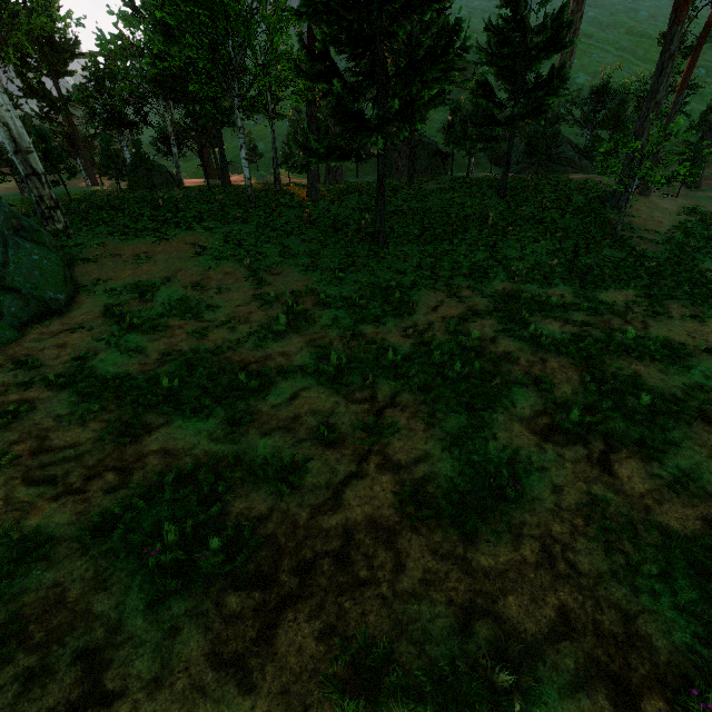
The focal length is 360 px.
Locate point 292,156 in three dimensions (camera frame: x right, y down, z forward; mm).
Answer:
(-6064, -18932, 33750)

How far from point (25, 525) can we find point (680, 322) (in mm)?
16716

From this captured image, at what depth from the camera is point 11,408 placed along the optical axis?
775 centimetres

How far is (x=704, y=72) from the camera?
2148 inches

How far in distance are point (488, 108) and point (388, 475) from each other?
2085cm

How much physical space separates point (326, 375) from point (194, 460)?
361 cm

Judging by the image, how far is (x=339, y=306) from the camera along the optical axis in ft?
42.7

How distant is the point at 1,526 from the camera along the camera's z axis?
523 centimetres

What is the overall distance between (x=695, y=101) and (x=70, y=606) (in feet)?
251

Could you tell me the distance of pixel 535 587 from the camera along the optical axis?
4.66 m

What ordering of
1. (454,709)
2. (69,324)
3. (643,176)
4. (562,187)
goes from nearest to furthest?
(454,709)
(69,324)
(643,176)
(562,187)

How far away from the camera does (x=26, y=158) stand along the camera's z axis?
1462cm

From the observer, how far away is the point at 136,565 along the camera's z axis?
16.2 feet

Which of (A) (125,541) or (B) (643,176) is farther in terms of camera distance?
(B) (643,176)

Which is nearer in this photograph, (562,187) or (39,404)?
(39,404)

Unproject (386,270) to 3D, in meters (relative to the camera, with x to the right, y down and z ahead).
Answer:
(1.31, -3.64, 15.23)

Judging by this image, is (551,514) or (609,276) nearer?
(551,514)

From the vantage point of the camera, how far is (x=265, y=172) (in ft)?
136

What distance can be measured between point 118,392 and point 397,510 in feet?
24.1

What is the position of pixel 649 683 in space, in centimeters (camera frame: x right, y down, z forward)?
(313, 350, 380)

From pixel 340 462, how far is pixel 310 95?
64.7 feet

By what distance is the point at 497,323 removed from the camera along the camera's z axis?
11.5 meters

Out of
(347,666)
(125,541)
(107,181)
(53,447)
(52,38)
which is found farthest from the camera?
(107,181)
